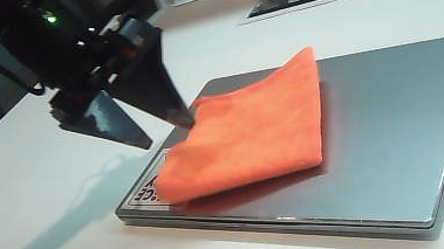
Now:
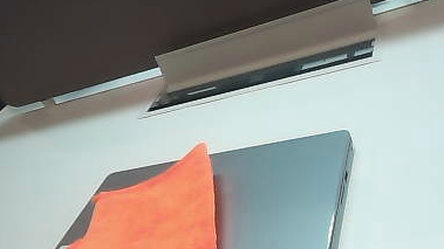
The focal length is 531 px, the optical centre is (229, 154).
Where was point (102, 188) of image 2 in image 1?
[203, 93]
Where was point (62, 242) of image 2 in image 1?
[164, 145]
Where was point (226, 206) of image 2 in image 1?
[332, 114]
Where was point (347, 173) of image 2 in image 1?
out of view
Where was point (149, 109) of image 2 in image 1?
[249, 15]
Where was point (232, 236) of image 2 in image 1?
[338, 145]
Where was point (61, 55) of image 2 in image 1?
out of view
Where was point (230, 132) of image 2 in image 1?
[337, 38]
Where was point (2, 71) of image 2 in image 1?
out of view
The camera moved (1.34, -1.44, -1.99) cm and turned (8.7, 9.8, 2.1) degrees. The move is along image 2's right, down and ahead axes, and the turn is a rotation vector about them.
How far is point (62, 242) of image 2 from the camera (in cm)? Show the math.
Same point in image 1: (164, 145)
Lens distortion: small
Corrected for the turn = (164, 145) rotated by (-8.7, -9.8, -2.1) degrees = (69, 232)
Parallax in y = 232 - 242 = -10 px
Pixels from centre = 232 - 154 = 78 px
Depth = (focal length * move down - pixels from centre * move ahead) / parallax = (531 * (-1.44) - 78 * (-1.99)) / (-10) = (-764.64 - (-155.22)) / (-10) = -609.42 / (-10) = 60.9 cm
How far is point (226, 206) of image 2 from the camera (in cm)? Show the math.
Same point in image 1: (332, 114)
Lens distortion: small
Corrected for the turn = (332, 114) rotated by (-8.7, -9.8, -2.1) degrees = (240, 193)
Parallax in x = 240 - 226 = 14 px
Pixels from centre = 240 - 229 = 11 px
Depth = (focal length * move right - pixels from centre * move ahead) / parallax = (531 * 1.34 - 11 * (-1.99)) / 14 = (711.54 - (-21.89)) / 14 = 733.43 / 14 = 52.4 cm
